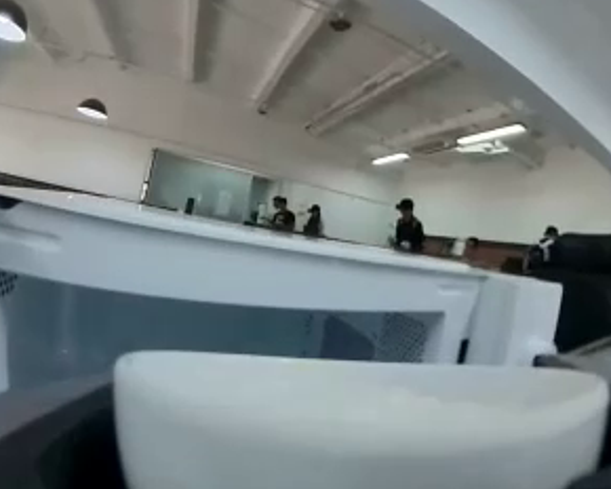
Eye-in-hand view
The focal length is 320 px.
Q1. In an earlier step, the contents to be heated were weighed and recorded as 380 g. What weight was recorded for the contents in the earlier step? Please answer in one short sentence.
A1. The recorded weight was 380 g.

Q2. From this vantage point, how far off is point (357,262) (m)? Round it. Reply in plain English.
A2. Around 0.2 metres.

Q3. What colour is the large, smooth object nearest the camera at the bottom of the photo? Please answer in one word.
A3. White.

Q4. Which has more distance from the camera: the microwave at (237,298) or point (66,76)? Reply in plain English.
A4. Point (66,76), I'd say.

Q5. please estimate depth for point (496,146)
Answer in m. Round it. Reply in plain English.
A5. Roughly 3.9 metres from the viewpoint.

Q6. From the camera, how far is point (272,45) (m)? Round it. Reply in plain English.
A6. Point (272,45) sits about 3.8 metres away.

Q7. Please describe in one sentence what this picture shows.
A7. A tilted close-up view shows a smooth, pale object in front of what appears to be an open microwave, with several people in a room with ceiling beams and lamps in the background.

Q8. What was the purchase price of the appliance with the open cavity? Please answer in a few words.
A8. The photo cannot tell.

